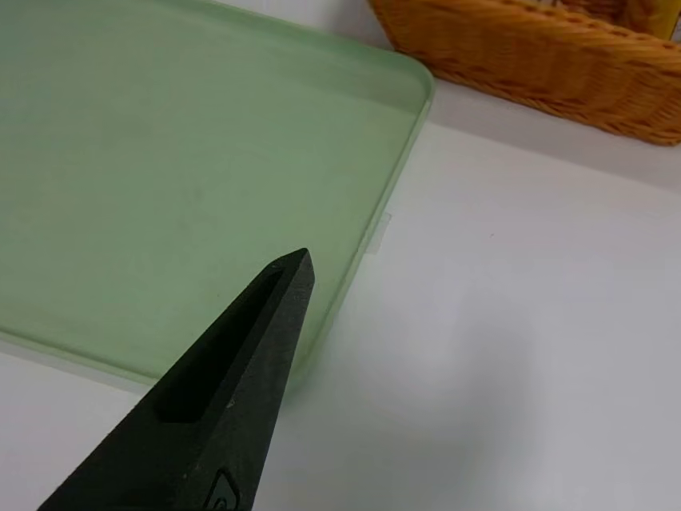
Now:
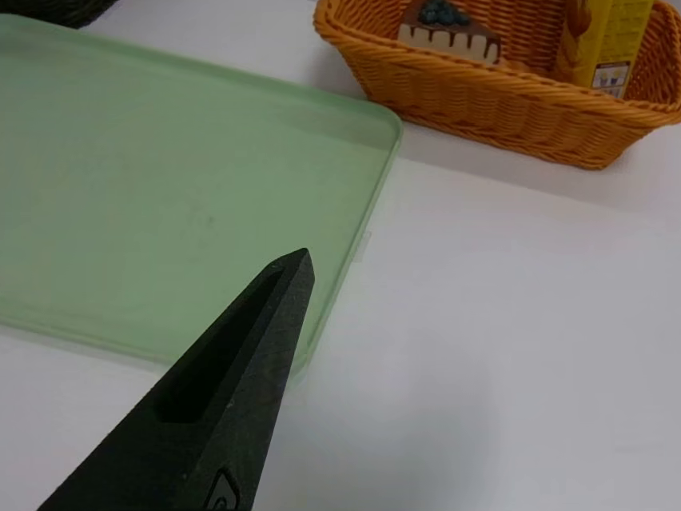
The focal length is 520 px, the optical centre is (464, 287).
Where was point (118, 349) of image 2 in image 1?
[75, 357]
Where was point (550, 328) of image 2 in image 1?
[604, 348]
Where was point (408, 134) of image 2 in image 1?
[440, 94]
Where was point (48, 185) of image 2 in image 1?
[11, 146]
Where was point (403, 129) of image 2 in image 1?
[435, 87]
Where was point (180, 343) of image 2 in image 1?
[149, 351]
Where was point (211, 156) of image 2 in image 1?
[205, 115]
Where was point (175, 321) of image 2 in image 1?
[146, 323]
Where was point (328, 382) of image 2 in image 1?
[325, 409]
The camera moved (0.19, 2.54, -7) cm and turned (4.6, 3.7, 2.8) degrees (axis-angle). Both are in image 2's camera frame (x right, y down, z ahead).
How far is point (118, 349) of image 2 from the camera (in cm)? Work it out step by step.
Match in image 1: (75, 357)
Lens distortion: small
Corrected for the turn = (75, 357) rotated by (-4.6, -3.7, -2.8) degrees = (18, 426)
Parallax in x = 18 − 118 = -100 px
Pixels from centre = 18 − 464 = -446 px
Depth = (focal length × move right − pixels from centre × move ahead) / parallax = (520 × 0.19 − (-446) × (-7)) / (-100) = (98.8 − 3122) / (-100) = -3023.2 / (-100) = 30.2 cm
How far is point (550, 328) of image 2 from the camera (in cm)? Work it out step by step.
Match in image 1: (604, 348)
Lens distortion: small
Corrected for the turn = (604, 348) rotated by (-4.6, -3.7, -2.8) degrees = (574, 383)
Parallax in y = 383 − 328 = 55 px
Pixels from centre = 383 − 287 = 96 px
Depth = (focal length × move down − pixels from centre × move ahead) / parallax = (520 × 2.54 − 96 × (-7)) / 55 = (1320.8 − (-672)) / 55 = 1992.8 / 55 = 36.2 cm
